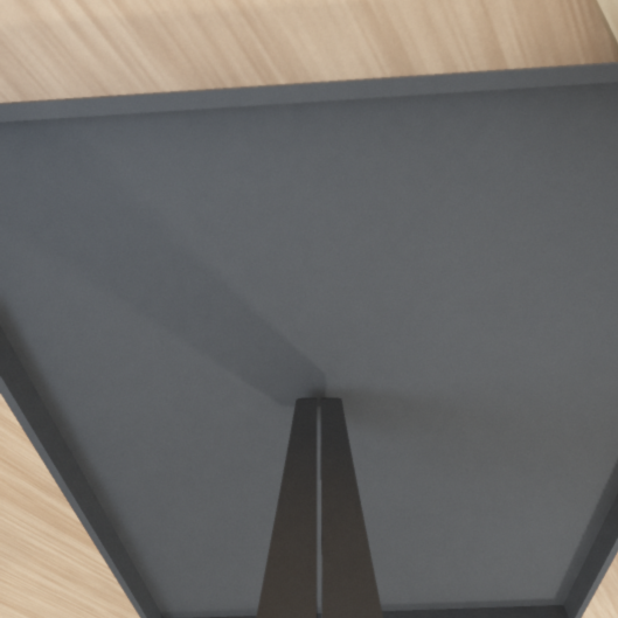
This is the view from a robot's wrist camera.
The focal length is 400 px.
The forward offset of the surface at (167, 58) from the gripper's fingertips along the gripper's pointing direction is 0.8 cm.
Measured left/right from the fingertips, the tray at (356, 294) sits 1.1 cm right.
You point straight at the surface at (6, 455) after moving 11.3 cm left and 3.0 cm down.
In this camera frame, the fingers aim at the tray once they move up.
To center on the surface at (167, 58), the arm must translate left.
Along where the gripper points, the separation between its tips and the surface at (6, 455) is 1.0 cm.
